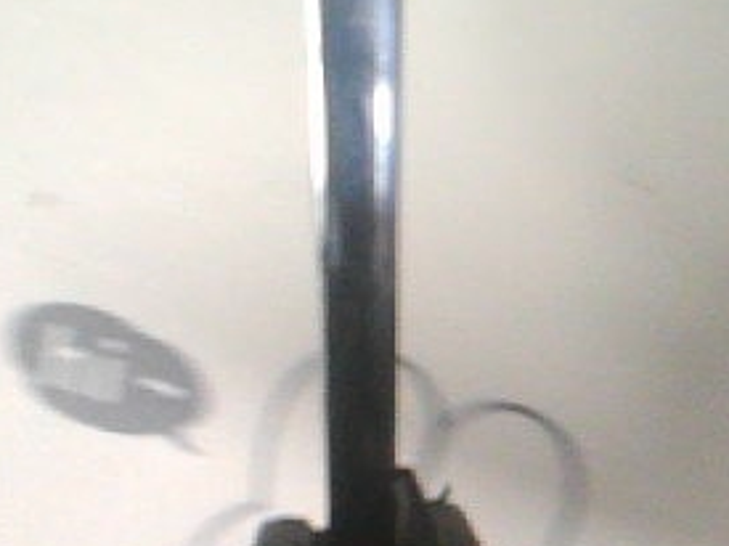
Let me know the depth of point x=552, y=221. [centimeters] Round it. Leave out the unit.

19

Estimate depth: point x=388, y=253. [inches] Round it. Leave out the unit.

4

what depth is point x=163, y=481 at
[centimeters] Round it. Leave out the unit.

21

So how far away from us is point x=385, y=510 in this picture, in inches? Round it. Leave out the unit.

5

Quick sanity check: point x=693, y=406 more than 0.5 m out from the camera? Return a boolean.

False

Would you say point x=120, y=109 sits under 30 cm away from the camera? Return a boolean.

True

